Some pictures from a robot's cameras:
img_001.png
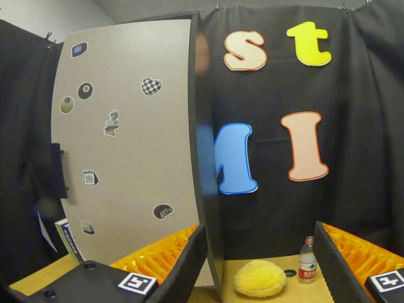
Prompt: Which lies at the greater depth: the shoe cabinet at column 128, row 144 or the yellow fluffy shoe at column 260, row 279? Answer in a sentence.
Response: The yellow fluffy shoe sits farther back.

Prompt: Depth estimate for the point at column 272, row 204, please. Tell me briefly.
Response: Maybe 77.5 cm.

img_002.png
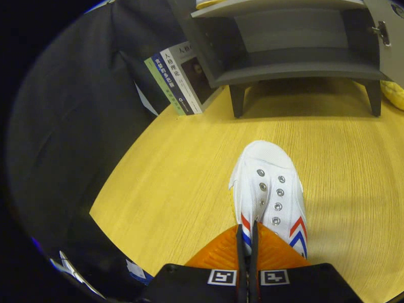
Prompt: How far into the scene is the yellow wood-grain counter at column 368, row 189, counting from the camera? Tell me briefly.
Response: Looks like 12.9 cm.

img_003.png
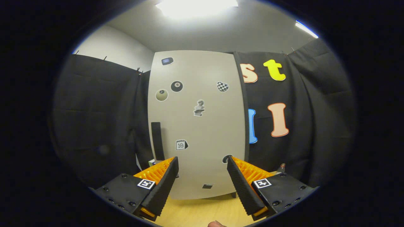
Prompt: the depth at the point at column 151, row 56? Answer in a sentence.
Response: It's about 139.9 cm away.

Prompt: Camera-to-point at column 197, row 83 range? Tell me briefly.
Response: Approximately 30.9 cm.

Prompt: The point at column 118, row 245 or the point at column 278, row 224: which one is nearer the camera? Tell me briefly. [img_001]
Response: The point at column 118, row 245, it seems.

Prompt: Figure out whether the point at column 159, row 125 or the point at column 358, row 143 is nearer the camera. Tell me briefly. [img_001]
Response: Going with the point at column 159, row 125.

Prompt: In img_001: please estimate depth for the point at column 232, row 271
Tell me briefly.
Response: Maybe 68.9 cm.

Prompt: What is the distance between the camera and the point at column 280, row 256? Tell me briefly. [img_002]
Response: 7.6 cm.

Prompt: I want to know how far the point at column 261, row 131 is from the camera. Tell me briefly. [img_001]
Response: Somewhere near 77.7 cm.

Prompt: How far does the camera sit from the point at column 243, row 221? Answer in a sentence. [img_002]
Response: The point at column 243, row 221 sits about 12.3 cm away.

